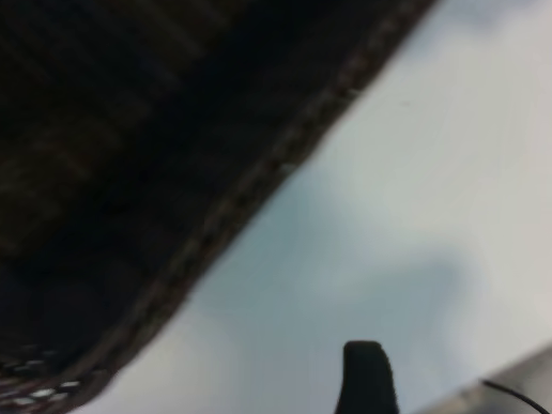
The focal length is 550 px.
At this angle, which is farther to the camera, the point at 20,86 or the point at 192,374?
the point at 192,374

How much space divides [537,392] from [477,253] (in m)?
0.108

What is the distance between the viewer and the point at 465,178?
36.3cm

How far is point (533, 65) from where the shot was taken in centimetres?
37.6

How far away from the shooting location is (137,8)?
27.3cm

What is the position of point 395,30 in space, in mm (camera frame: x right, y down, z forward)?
(50, -74, 232)

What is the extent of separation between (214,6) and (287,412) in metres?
0.229

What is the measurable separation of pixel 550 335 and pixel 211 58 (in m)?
0.296

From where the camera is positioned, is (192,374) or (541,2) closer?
(192,374)

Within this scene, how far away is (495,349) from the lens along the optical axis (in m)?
0.374

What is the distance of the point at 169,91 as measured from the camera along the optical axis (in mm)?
280

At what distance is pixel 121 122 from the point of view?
10.81 inches

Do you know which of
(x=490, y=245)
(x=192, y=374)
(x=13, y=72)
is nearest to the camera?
(x=13, y=72)

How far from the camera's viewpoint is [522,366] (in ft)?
1.251

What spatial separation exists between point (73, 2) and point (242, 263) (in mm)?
159

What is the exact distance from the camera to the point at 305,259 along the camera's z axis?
329 millimetres

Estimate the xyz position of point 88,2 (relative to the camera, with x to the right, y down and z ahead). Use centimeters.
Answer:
(-9.0, -9.8, 26.6)
